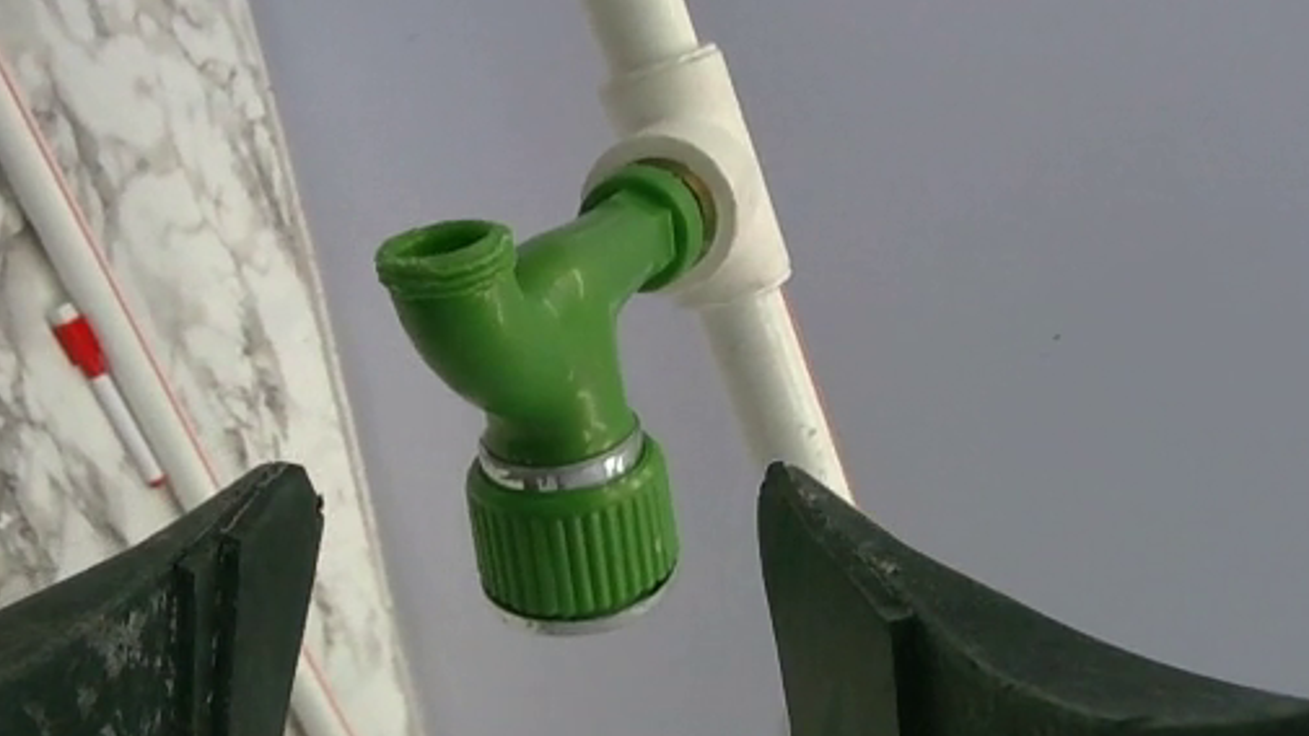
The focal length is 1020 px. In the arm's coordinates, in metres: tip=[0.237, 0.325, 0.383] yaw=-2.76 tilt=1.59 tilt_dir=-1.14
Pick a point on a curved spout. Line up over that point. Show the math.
Curved spout: pixel (543, 405)
Going straight down, the gripper lands: left of the image
Offset right in the image ≈ 0.004 m
Offset up in the image ≈ 0.019 m
Image right, in the arm's axes = (cos(yaw), sin(yaw)) = (cos(-2.76), sin(-2.76)) = (-0.928, -0.372)
Image up, in the arm's axes = (-sin(yaw), cos(yaw)) = (0.372, -0.928)
Move = offset right × image right + offset up × image up = 0.004 × (-0.928, -0.372) + 0.019 × (0.372, -0.928) = (0.003, -0.019) m
Goal = tip + move = (0.237, 0.325) + (0.003, -0.019) = (0.240, 0.306) m
Length of the move = √(0.003² + (-0.019)²) = 0.019 m
Lined up already (within 0.02 m)? 0.019 < 0.02, so yes
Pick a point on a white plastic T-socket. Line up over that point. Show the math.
White plastic T-socket: pixel (698, 213)
Going straight down, the gripper lands: left of the image
Offset right in the image ≈ 0.031 m
Offset up in the image ≈ 0.086 m
Image right, in the arm's axes = (cos(yaw), sin(yaw)) = (cos(-2.76), sin(-2.76)) = (-0.928, -0.372)
Image up, in the arm's axes = (-sin(yaw), cos(yaw)) = (0.372, -0.928)
Move = offset right × image right + offset up × image up = 0.031 × (-0.928, -0.372) + 0.086 × (0.372, -0.928) = (0.003, -0.091) m
Goal = tip + move = (0.237, 0.325) + (0.003, -0.091) = (0.240, 0.234) m
Length of the move = √(0.003² + (-0.091)²) = 0.091 m
Lined up already (within 0.02 m)? 0.091 ≥ 0.02, so no
